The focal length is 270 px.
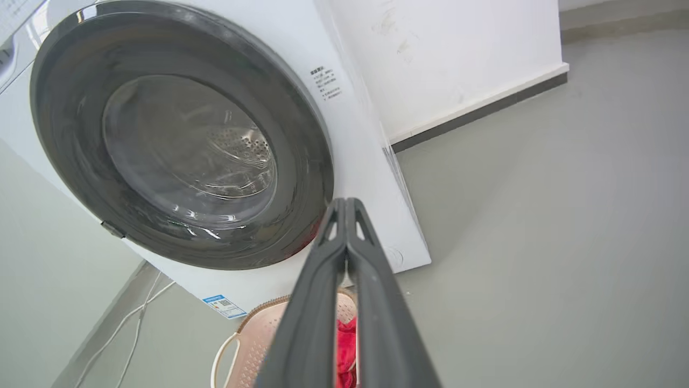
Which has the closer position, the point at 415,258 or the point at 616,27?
the point at 415,258

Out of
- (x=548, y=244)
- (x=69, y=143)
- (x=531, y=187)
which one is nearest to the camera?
(x=69, y=143)

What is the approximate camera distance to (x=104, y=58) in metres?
0.339

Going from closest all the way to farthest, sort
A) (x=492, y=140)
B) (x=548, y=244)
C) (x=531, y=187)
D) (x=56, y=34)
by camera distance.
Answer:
(x=56, y=34) < (x=548, y=244) < (x=531, y=187) < (x=492, y=140)

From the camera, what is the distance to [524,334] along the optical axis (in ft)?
1.540

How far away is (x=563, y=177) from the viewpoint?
0.670 m

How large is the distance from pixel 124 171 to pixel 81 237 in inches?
37.03

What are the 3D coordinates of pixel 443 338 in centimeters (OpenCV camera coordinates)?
(20.5, 29.6, 52.8)

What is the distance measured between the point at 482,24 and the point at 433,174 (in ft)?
1.671

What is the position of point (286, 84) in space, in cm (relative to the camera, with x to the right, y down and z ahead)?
(-7.1, -13.7, 34.0)

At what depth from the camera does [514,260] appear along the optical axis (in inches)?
22.77

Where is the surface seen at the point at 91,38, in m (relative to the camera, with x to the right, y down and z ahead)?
(-0.309, -0.189, 0.312)

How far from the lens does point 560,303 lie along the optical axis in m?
0.479

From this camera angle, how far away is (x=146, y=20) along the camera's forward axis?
29.5cm

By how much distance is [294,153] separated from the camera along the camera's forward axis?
410 mm

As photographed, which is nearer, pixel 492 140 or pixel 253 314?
pixel 253 314

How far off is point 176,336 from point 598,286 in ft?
3.840

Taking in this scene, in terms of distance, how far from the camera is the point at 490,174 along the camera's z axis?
791 millimetres

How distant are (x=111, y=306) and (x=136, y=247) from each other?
856 mm

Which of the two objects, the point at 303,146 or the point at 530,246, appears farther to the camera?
the point at 530,246

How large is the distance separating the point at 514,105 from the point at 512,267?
704mm

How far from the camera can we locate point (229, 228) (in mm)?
555

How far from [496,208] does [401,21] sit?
25.36 inches
